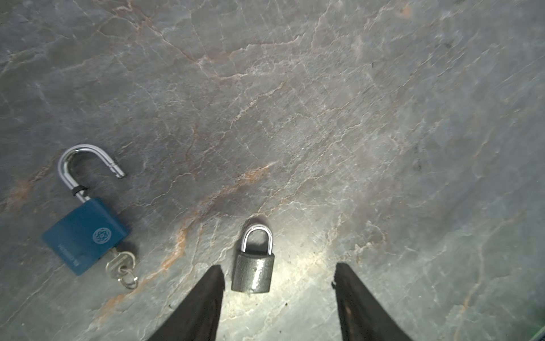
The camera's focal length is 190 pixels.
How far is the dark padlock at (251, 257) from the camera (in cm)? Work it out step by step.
Actual span ≈ 3.1 cm
Edge pixels: (236, 255), (273, 261)
Span in pixels = √((273 - 236)² + (261 - 255)²) = 37 px
Distance = focal length × actual span / span in pixels = 190 × 3.1 / 37 = 15.9 cm
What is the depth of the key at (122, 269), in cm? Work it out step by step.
Actual span ≈ 2.5 cm
Edge pixels: (120, 283), (126, 251)
Span in pixels = √((126 - 120)² + (283 - 251)²) = 33 px
Distance = focal length × actual span / span in pixels = 190 × 2.5 / 33 = 14.4 cm
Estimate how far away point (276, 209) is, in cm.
17.4
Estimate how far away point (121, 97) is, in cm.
15.2
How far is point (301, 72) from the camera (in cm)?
18.4
